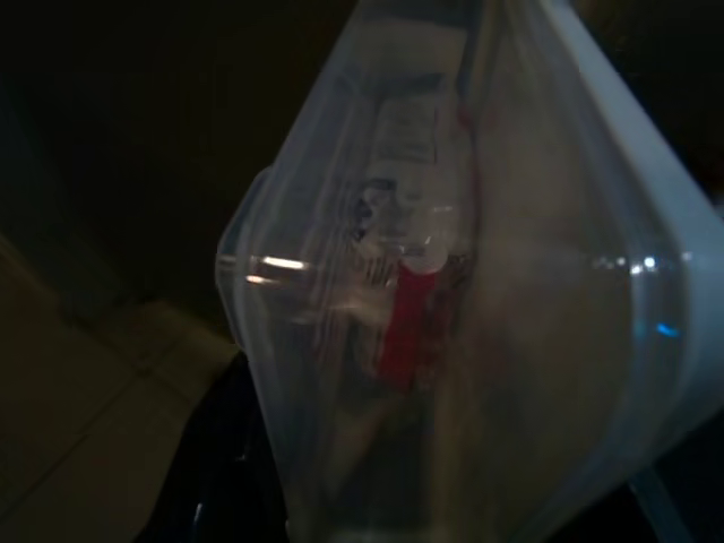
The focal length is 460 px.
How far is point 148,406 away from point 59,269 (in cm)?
30.2

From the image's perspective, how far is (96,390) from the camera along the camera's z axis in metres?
0.889

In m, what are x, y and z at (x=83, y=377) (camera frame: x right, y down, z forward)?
(-0.555, 0.210, 0.900)

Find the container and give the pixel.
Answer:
(475, 283)

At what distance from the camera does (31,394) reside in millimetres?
882

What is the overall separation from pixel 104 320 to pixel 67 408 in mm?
178

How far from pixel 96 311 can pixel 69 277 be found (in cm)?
9.7

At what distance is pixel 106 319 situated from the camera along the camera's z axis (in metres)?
0.940

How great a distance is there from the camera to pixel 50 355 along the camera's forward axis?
91.4 cm

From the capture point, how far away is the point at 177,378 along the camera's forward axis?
0.909 metres

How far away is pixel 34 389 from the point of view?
885 millimetres

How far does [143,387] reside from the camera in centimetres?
89.1

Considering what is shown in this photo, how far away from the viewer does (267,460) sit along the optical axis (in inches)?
2.74

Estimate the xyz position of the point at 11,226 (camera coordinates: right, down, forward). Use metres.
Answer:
(-0.625, -0.077, 0.809)
